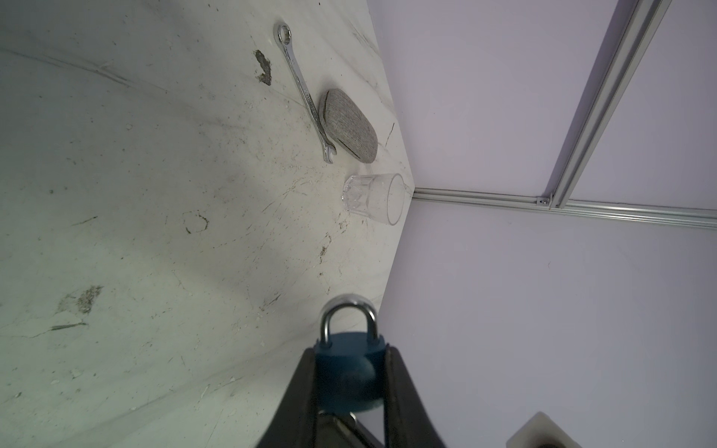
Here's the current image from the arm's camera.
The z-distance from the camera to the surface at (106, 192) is 18 cm.
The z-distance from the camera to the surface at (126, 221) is 19 cm.
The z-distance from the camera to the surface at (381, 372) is 8 cm.
